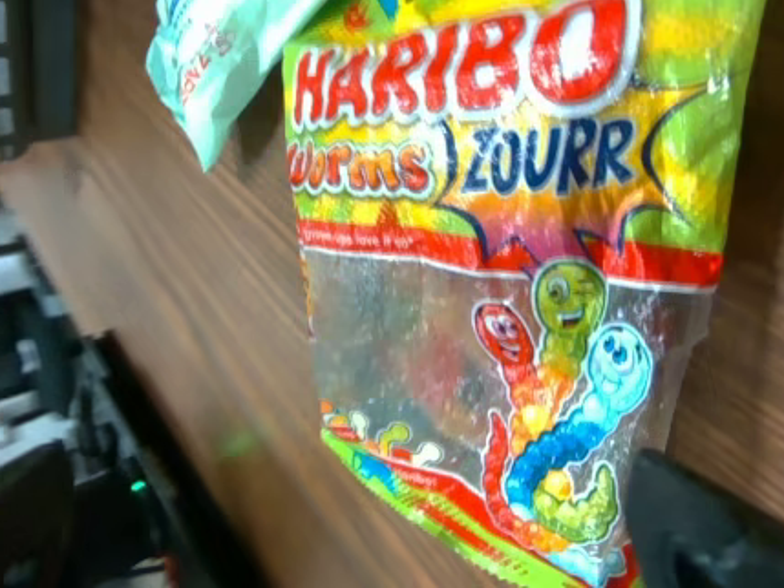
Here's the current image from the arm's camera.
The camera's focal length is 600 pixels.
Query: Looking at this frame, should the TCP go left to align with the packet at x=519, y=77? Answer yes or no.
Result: No.
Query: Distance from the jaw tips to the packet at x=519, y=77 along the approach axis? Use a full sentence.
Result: Along the tool axis, the packet at x=519, y=77 sits beyond the tool tip by 5.7 centimetres.
